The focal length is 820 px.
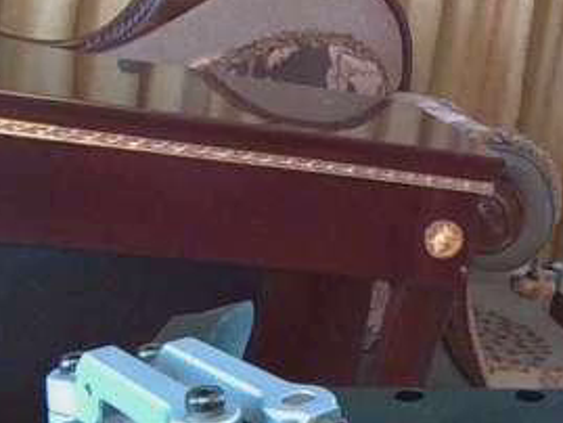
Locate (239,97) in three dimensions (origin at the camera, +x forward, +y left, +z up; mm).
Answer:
(1016, 49, 141)

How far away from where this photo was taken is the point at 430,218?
2.904 feet

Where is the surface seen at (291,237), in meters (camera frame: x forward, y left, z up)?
(0.878, -0.014, -0.026)

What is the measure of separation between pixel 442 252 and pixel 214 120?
0.931ft

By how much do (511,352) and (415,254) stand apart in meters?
1.708

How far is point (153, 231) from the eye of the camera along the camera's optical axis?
34.04 inches

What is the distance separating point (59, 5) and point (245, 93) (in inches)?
78.60

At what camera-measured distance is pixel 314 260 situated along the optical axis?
888 millimetres

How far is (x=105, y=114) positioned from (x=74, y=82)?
4.76 inches

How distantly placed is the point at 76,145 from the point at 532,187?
109.9cm

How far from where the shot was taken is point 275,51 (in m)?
2.163

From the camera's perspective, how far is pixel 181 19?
236.9 centimetres

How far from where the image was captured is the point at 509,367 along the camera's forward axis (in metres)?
2.358

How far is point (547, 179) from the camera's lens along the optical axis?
1.661m

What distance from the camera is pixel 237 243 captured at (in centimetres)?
87.5

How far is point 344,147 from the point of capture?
85.5 centimetres

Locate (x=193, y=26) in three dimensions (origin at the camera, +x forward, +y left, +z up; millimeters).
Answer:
(2355, 245, 530)

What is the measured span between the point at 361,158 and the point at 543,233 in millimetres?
955
